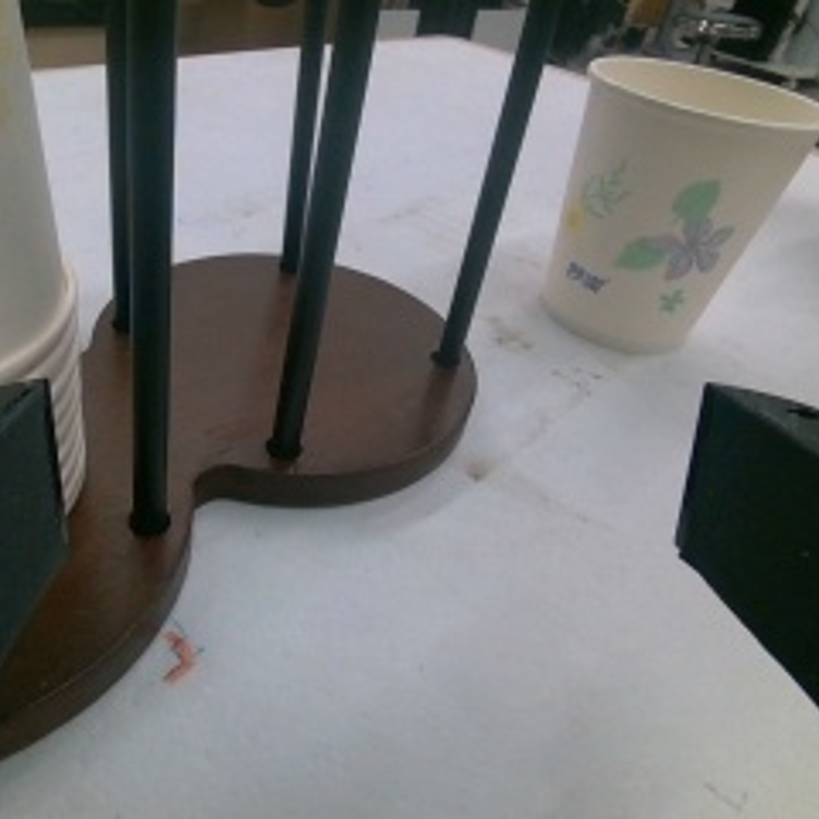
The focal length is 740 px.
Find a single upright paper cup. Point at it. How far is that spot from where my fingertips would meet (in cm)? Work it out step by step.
Where the fingertips would meet: at (367, 458), depth ≈ 11.4 cm
Single upright paper cup: at (680, 196), depth ≈ 21.9 cm
Ahead = object depth - fingertip depth = 21.9 - 11.4 = 10.5 cm
Right of the fingertips ≈ 10.2 cm
Down from the fingertips ≈ -7.1 cm
Distance = √(ahead² + right² + down²) = √(10.5² + 10.2² + (-7.1)²) = 16.3 cm
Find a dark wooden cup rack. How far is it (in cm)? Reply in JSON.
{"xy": [332, 394], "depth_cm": 19.4}
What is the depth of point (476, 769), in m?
0.130
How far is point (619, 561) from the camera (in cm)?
17.5
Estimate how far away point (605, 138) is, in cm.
22.6
